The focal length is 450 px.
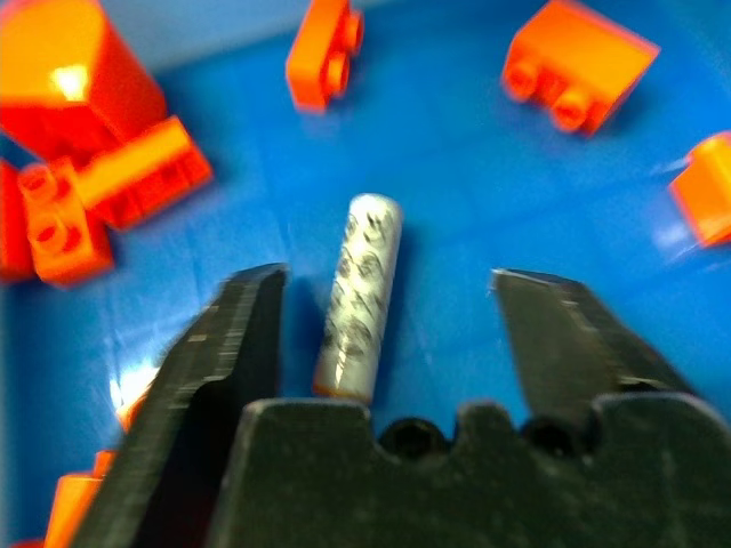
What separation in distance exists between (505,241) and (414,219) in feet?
0.080

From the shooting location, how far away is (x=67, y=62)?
0.336ft

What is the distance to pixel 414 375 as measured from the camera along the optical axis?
106 millimetres

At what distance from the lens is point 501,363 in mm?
106

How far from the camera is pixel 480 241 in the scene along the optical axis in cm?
11.7

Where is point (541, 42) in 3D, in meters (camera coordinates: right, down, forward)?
(0.048, -0.061, 0.117)

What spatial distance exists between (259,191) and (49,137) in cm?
5.2

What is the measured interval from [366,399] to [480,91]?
3.77 inches

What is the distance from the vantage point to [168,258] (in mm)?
120

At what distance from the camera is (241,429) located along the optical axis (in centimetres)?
5.7

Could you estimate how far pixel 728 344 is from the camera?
0.105m

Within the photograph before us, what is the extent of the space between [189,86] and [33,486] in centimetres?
11.4

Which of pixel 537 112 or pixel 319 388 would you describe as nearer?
pixel 319 388

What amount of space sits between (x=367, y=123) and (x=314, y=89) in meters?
0.018

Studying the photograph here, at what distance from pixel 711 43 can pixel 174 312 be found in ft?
0.550

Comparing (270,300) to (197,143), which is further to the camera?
(197,143)

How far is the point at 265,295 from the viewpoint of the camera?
9.5cm

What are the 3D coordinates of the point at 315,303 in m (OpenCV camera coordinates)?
(-0.011, 0.007, 0.113)

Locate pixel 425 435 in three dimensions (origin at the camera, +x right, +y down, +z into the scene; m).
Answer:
(0.009, 0.023, 0.063)

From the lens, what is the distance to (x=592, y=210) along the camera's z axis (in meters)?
0.119
